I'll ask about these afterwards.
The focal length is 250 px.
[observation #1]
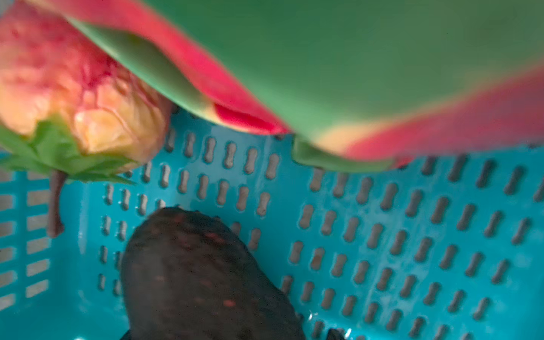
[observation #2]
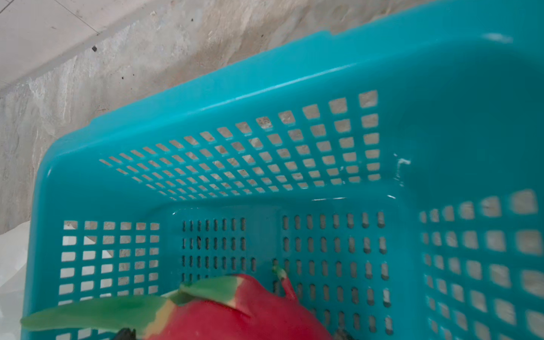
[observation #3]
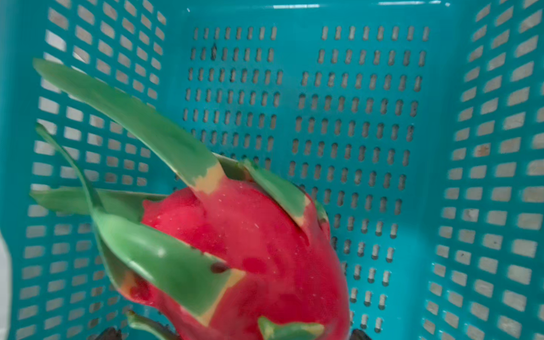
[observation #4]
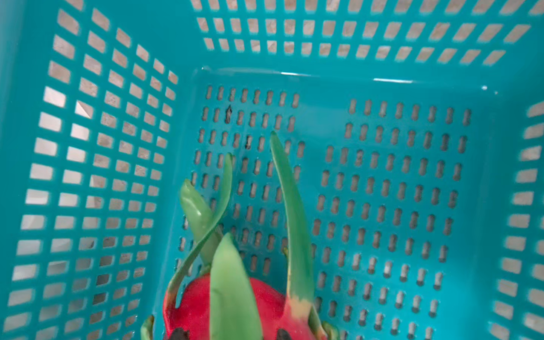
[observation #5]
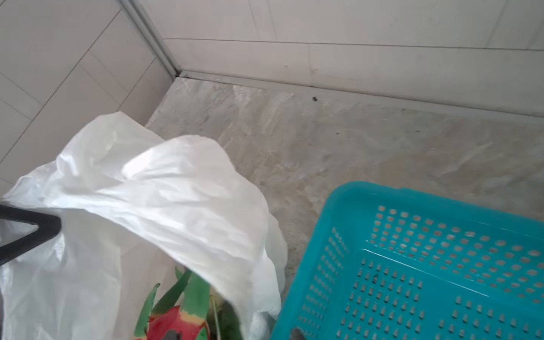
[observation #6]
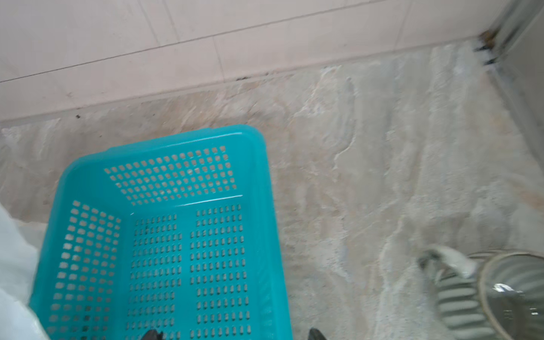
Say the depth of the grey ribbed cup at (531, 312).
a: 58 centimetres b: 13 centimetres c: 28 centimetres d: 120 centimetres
c

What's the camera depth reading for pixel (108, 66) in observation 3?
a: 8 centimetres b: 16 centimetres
b

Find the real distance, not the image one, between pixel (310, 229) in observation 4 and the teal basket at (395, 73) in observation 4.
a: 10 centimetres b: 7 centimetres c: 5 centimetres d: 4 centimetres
a

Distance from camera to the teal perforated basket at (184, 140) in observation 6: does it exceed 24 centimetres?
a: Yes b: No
a

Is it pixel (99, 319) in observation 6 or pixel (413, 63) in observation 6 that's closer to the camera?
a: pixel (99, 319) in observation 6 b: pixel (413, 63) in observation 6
a

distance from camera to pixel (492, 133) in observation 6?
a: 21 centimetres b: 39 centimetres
b

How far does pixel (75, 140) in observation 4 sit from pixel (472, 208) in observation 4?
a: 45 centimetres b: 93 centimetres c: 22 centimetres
c

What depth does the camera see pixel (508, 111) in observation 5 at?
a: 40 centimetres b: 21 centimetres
a

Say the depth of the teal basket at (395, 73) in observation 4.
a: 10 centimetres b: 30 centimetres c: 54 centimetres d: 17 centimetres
d

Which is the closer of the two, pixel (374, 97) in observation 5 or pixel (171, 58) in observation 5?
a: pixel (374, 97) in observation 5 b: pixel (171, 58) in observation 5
a

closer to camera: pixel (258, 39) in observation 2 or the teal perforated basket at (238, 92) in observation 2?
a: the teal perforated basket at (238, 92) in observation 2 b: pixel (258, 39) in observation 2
a

